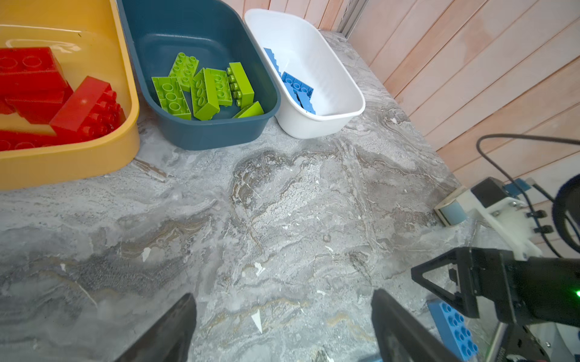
remaining fingertip advance to the light blue lego at pixel (450, 321): 0.106 m.
the blue brick at pixel (303, 97) lateral side vs the fingertips: Right.
TCP lateral offset to the light blue lego at pixel (450, 321): Right: 0.226 m.
